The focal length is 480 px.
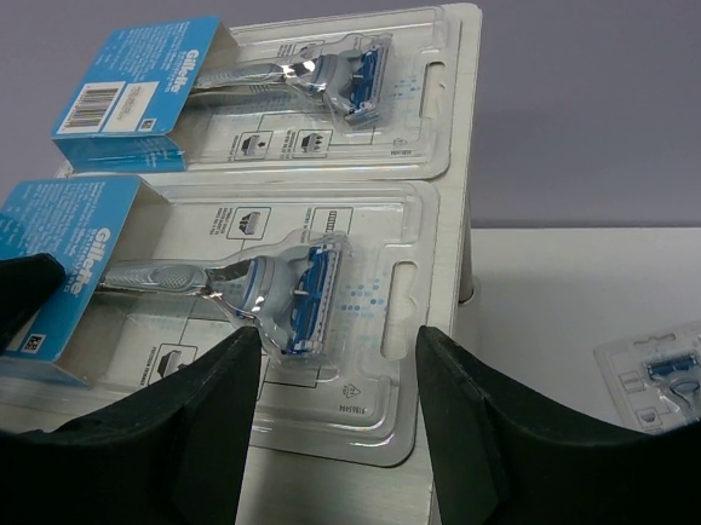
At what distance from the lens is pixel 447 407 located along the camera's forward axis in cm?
10.2

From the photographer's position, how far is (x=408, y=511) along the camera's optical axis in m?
0.134

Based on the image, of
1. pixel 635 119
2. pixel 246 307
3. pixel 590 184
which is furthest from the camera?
pixel 590 184

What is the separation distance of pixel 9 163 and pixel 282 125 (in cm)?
55.7

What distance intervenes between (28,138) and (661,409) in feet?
2.348

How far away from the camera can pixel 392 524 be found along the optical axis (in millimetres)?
133

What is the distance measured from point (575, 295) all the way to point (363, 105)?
397mm

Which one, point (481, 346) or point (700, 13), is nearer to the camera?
point (700, 13)

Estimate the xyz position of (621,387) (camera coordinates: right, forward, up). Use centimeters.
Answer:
(25.4, 44.8, -11.8)

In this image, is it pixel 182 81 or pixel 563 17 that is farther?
pixel 563 17

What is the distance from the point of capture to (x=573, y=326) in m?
0.489

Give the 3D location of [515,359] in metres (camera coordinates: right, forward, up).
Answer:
(0.167, 0.486, -0.099)

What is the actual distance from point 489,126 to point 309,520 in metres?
0.382

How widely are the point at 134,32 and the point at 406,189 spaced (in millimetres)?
185

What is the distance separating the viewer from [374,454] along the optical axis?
0.141 m

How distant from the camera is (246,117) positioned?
0.730 feet

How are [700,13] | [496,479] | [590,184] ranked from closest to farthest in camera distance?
[496,479] → [700,13] → [590,184]

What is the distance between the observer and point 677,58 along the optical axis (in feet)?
1.154

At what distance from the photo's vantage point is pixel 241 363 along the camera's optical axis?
0.120 meters

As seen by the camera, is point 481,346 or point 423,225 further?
point 481,346

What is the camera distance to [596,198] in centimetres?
50.0

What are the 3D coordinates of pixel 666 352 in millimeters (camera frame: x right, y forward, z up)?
(297, 450, -85)

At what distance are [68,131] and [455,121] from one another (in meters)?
0.180
